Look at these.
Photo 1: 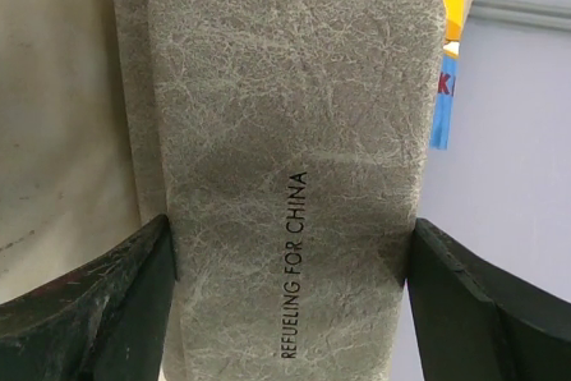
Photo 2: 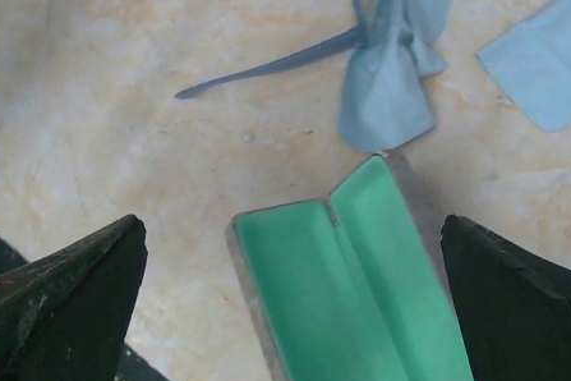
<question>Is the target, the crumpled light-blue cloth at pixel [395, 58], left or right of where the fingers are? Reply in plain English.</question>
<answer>Right, I think.</answer>
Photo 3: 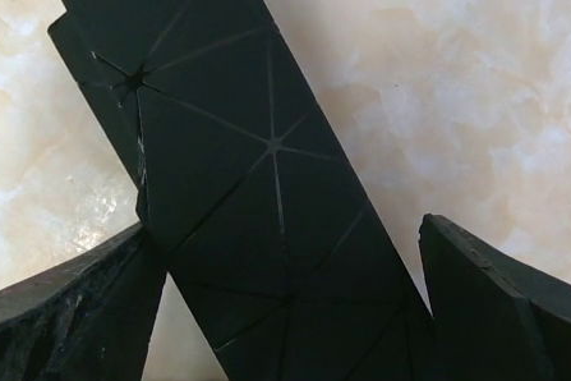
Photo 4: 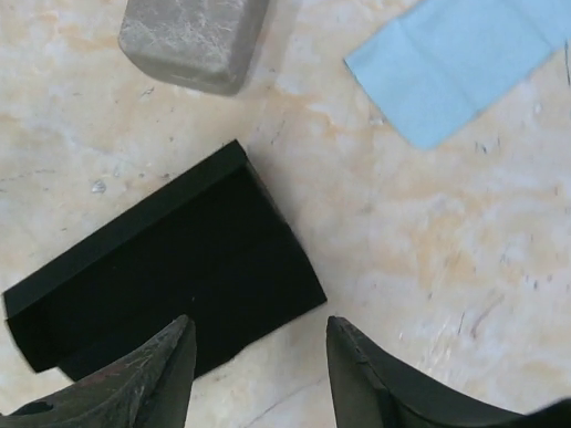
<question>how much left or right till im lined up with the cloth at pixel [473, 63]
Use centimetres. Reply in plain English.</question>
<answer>Roughly 11.2cm right.</answer>
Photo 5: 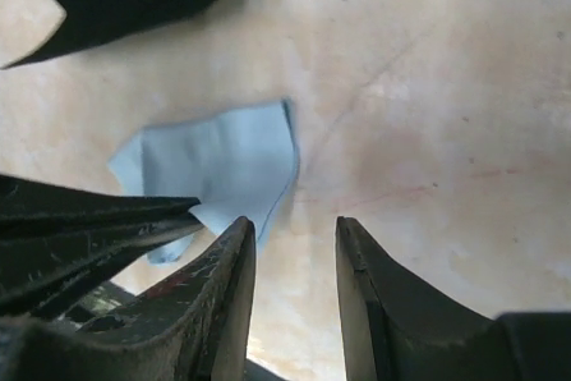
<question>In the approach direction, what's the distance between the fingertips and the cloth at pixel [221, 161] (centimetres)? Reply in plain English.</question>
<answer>Estimated 6.0cm.</answer>
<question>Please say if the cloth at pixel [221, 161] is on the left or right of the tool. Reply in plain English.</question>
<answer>Hmm, left.</answer>
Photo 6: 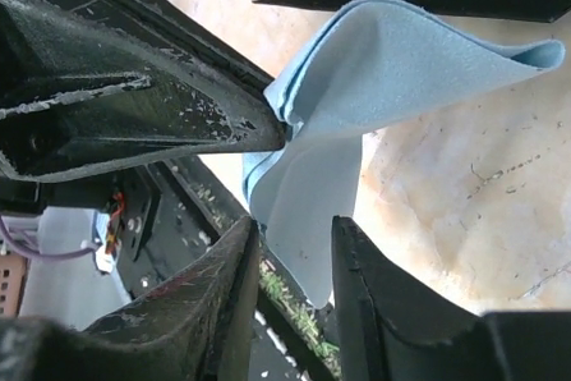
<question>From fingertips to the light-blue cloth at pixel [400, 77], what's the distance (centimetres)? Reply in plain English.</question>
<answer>The gap is 6.1cm.</answer>
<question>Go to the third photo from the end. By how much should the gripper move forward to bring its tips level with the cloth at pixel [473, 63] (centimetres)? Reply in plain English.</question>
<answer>15.3cm ahead.</answer>
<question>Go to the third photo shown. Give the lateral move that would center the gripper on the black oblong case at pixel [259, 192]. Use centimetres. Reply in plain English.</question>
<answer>0.9cm left to line up with the black oblong case at pixel [259, 192].</answer>
